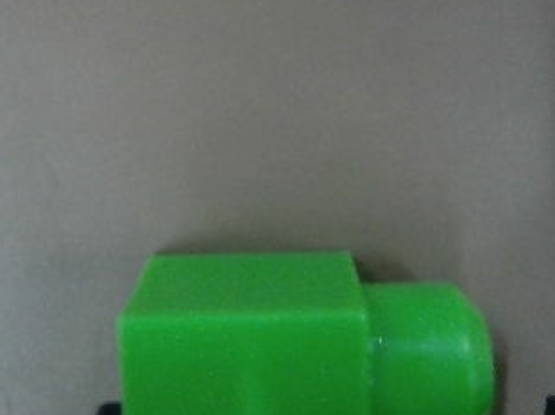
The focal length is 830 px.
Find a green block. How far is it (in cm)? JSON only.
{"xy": [273, 371], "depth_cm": 12.6}
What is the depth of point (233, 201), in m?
0.154
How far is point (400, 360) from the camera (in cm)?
13.3
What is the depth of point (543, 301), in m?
0.156
